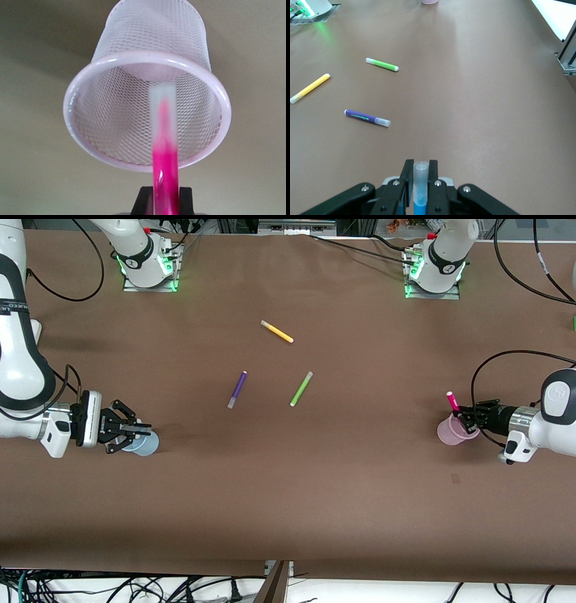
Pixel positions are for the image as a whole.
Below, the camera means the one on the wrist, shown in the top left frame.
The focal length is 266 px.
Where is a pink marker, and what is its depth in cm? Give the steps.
Position in the image: (165, 161)
Edges: (152, 174), (177, 173)
Size in the image = √((177 − 152)² + (174 − 173)²) = 25 px
Actual size ≈ 1.4 cm
Depth = focal length × actual size / size in the image = 266 × 1.4 / 25 = 14.9 cm
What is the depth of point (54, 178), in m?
0.343
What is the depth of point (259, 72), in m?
0.244
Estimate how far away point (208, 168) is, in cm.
34.1
